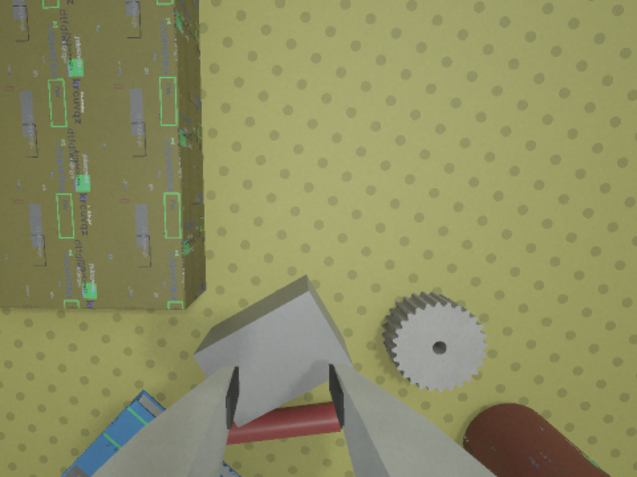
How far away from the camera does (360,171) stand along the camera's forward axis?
20.8 centimetres

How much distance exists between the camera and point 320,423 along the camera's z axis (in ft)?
0.673

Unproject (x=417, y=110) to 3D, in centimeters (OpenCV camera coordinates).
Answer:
(5.5, -7.4, 20.6)

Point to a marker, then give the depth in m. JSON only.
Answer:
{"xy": [287, 424], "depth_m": 0.204}

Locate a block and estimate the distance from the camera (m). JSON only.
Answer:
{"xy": [275, 349], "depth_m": 0.174}

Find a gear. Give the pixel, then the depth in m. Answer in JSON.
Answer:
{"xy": [427, 329], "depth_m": 0.196}

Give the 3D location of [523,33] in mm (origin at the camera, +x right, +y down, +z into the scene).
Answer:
(112, -114, 206)

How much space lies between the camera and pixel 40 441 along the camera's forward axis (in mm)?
211

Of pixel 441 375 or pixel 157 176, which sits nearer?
pixel 157 176

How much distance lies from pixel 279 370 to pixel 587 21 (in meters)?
0.253

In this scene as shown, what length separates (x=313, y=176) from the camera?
0.676 feet

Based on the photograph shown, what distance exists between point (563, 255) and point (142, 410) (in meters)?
0.271

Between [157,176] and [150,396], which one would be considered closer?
[157,176]

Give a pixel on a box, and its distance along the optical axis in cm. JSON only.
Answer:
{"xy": [65, 151], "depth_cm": 15.4}

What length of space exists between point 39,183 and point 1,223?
0.029 meters

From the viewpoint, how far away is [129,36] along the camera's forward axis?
0.495ft

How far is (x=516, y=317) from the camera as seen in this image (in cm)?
22.4

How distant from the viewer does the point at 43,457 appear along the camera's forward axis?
0.698 ft

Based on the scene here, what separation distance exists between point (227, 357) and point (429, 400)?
0.439 ft

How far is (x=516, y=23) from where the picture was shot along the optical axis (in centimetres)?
20.5
